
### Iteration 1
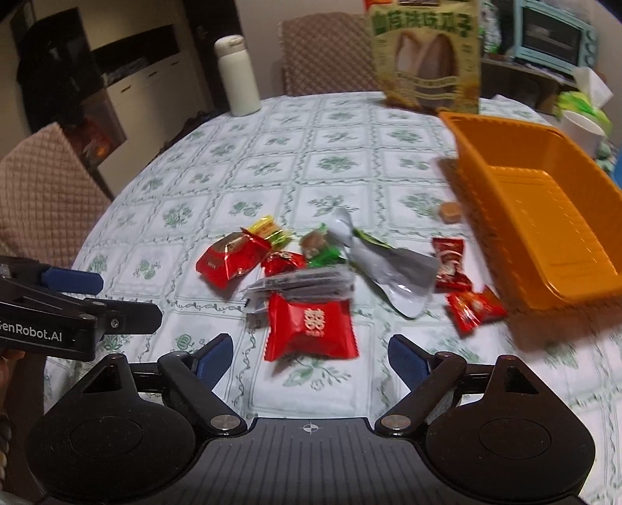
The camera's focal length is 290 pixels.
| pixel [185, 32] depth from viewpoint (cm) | 204.7 |

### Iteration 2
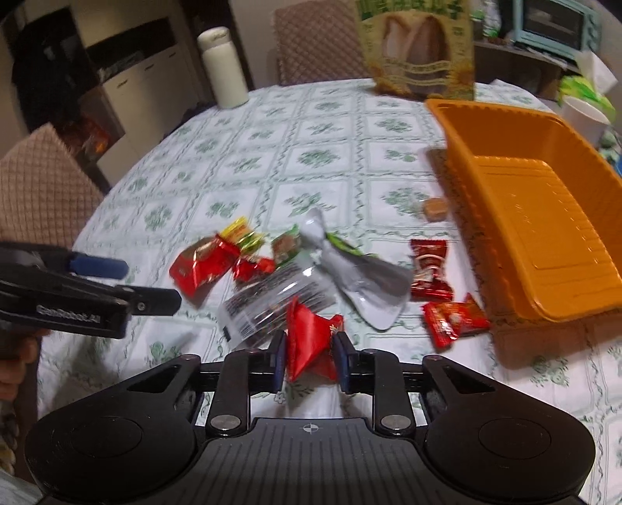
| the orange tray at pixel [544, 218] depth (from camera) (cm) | 22.5 |
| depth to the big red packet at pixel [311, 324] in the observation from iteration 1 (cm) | 18.7 |
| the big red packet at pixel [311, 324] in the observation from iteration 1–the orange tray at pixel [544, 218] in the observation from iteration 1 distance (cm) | 29.0 |

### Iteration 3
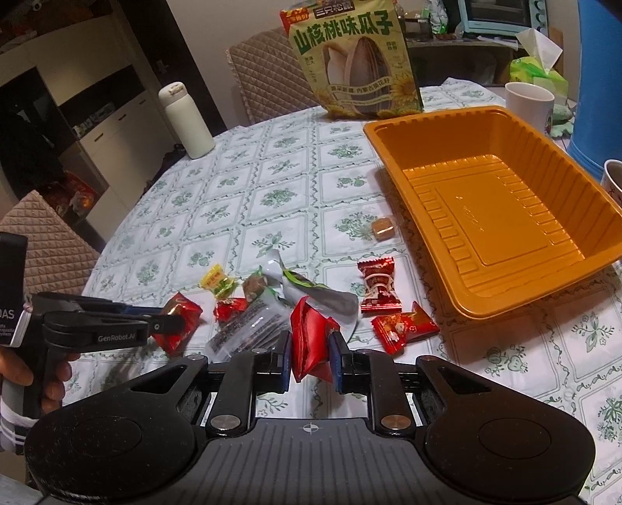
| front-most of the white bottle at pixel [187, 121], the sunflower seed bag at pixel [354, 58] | sunflower seed bag |

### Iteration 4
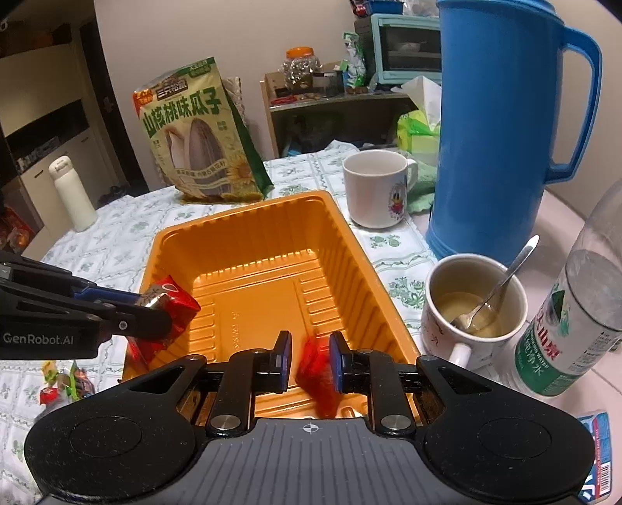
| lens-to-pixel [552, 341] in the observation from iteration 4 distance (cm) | 12.9 |
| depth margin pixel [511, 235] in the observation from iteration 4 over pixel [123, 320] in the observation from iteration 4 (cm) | 11.3 |
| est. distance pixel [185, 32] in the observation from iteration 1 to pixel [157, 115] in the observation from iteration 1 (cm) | 108.2 |
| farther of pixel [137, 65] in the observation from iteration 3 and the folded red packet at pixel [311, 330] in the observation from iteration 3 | pixel [137, 65] in the observation from iteration 3 |
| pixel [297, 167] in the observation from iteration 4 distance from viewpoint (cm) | 55.5 |
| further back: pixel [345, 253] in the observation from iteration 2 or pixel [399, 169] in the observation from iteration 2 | pixel [399, 169] in the observation from iteration 2 |
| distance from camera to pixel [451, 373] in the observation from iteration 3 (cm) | 7.7 |
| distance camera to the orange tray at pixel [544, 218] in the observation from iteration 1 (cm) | 24.8 |
